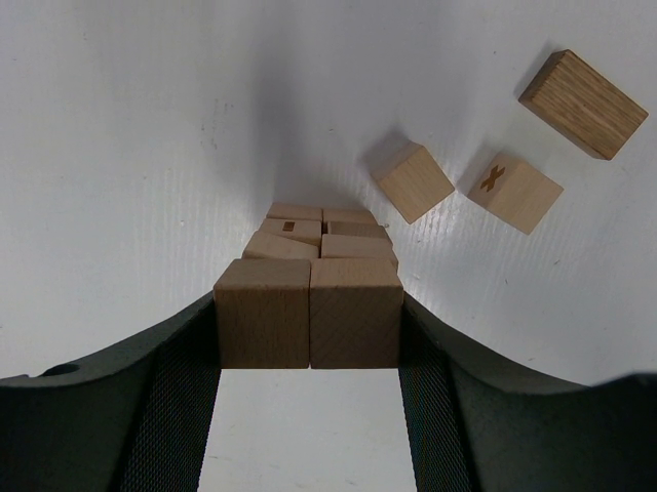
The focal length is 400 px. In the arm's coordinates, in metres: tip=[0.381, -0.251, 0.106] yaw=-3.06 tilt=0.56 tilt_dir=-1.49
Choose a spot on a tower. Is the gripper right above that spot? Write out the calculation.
Tower: at (308, 241)
Spot straight below the gripper: (311, 296)
Offset right in the picture ≈ -0.002 m
Offset up in the picture ≈ 0.009 m
Picture right, in the arm's axes = (cos(yaw), sin(yaw)) = (cos(-3.06), sin(-3.06)) = (-0.997, -0.082)
Picture up, in the arm's axes = (-sin(yaw), cos(yaw)) = (0.082, -0.997)
Move = offset right × picture right + offset up × picture up = -0.002 × (-0.997, -0.082) + 0.009 × (0.082, -0.997) = (0.003, -0.009) m
Target = tip + move = (0.381, -0.251) + (0.003, -0.009) = (0.384, -0.260) m
Length of the move = √(0.003² + (-0.009)²) = 0.009 m
Lined up (within 0.02 m)? 0.009 < 0.02, so yes
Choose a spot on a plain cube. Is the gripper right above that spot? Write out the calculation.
Plain cube: at (413, 181)
Spot straight below the gripper: (311, 296)
Offset right in the picture ≈ 0.049 m
Offset up in the picture ≈ 0.032 m
Picture right, in the arm's axes = (cos(yaw), sin(yaw)) = (cos(-3.06), sin(-3.06)) = (-0.997, -0.082)
Picture up, in the arm's axes = (-sin(yaw), cos(yaw)) = (0.082, -0.997)
Move = offset right × picture right + offset up × picture up = 0.049 × (-0.997, -0.082) + 0.032 × (0.082, -0.997) = (-0.046, -0.036) m
Target = tip + move = (0.381, -0.251) + (-0.046, -0.036) = (0.335, -0.287) m
Length of the move = √((-0.046)² + (-0.036)²) = 0.058 m
Lined up (within 0.02 m)? 0.058 ≥ 0.02, so no
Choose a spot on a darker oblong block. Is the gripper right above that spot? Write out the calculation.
Darker oblong block: at (583, 104)
Spot straight below the gripper: (311, 296)
Offset right in the picture ≈ 0.139 m
Offset up in the picture ≈ 0.071 m
Picture right, in the arm's axes = (cos(yaw), sin(yaw)) = (cos(-3.06), sin(-3.06)) = (-0.997, -0.082)
Picture up, in the arm's axes = (-sin(yaw), cos(yaw)) = (0.082, -0.997)
Move = offset right × picture right + offset up × picture up = 0.139 × (-0.997, -0.082) + 0.071 × (0.082, -0.997) = (-0.133, -0.082) m
Target = tip + move = (0.381, -0.251) + (-0.133, -0.082) = (0.248, -0.333) m
Length of the move = √((-0.133)² + (-0.082)²) = 0.156 m
Lined up (within 0.02 m)? 0.156 ≥ 0.02, so no
